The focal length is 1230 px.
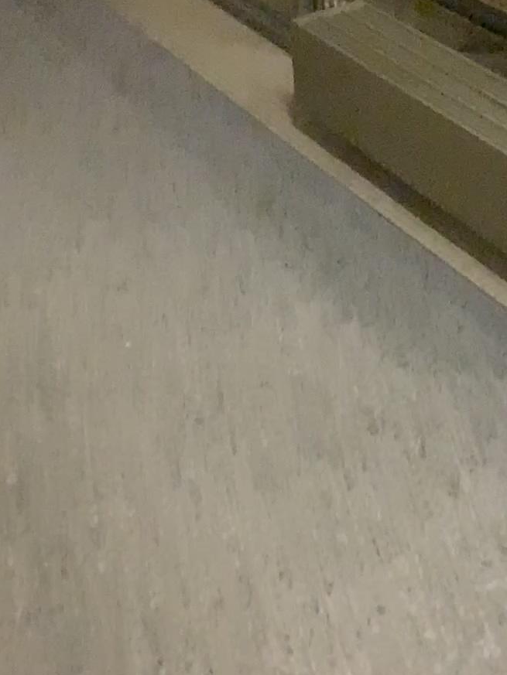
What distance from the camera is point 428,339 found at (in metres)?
2.24

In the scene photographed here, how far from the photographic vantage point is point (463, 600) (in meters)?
1.72

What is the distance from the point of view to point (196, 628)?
1721 millimetres

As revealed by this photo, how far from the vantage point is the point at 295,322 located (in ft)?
7.59

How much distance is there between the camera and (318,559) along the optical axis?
181 centimetres

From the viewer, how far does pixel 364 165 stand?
2.73m

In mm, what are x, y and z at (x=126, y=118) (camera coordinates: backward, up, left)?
(-3063, 538, 310)

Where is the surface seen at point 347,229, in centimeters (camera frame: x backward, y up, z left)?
(-257, 23, -20)

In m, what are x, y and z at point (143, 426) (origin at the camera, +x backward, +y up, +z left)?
(-2.09, -0.15, 0.18)

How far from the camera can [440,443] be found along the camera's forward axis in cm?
200

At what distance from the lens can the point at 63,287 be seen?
8.07 feet

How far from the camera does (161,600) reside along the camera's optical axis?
1769 mm
